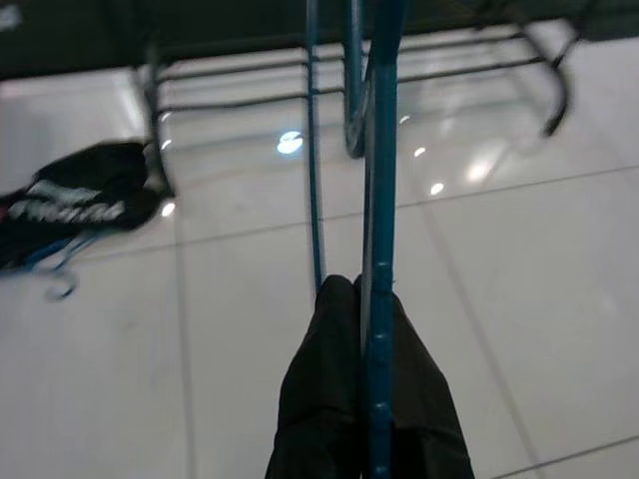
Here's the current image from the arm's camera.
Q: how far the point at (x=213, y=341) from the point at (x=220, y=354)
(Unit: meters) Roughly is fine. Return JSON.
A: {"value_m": 0.03}
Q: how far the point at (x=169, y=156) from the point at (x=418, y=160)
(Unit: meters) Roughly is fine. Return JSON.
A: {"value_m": 0.58}
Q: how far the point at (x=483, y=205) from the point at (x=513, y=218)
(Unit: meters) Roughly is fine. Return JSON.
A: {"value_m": 0.07}
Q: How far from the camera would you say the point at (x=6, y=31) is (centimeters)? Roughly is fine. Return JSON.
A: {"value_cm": 112}
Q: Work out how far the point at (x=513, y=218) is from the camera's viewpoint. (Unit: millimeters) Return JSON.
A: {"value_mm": 885}
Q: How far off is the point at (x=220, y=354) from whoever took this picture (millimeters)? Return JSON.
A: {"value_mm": 716}
